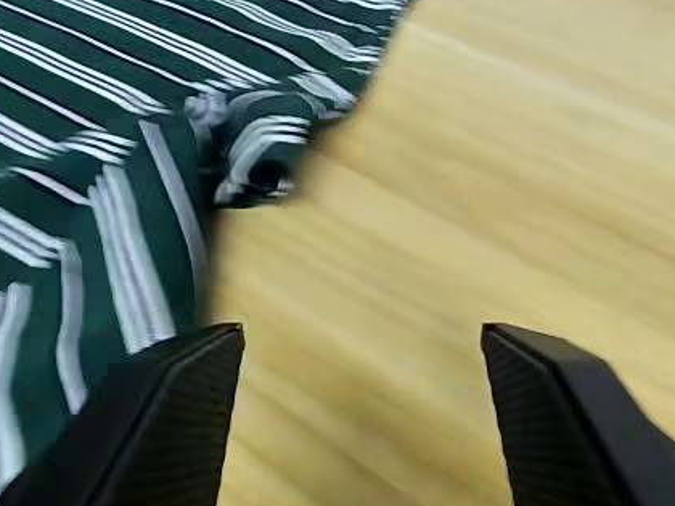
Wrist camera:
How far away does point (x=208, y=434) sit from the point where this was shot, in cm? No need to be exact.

8 cm.

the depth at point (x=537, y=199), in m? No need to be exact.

0.17 m.

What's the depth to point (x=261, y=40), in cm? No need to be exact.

22 cm.

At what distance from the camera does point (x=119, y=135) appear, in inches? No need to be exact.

7 in.

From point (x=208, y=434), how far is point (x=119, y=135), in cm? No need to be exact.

14 cm.

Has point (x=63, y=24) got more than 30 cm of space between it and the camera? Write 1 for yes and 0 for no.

0

